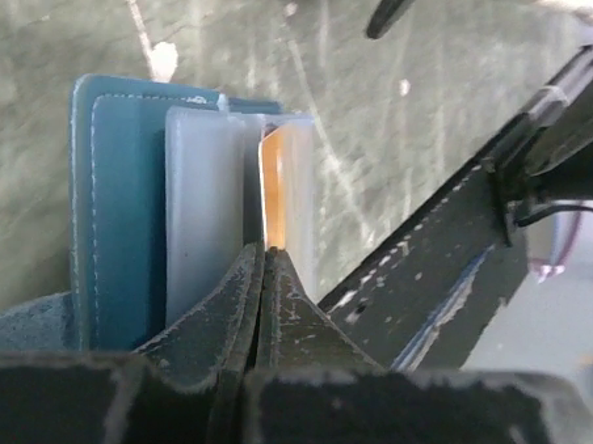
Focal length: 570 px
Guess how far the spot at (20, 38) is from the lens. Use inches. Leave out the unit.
6.4
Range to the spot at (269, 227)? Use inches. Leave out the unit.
5.5
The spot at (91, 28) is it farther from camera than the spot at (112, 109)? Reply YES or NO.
YES
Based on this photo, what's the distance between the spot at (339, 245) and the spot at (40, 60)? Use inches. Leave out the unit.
6.6
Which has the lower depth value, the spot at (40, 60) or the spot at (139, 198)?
spot at (139, 198)
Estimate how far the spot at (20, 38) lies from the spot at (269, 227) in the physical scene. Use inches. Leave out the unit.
3.7
